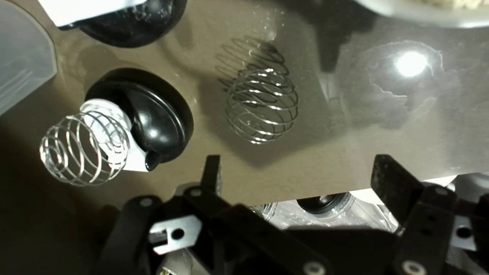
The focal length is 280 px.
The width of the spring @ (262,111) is 6.4 centimeters.
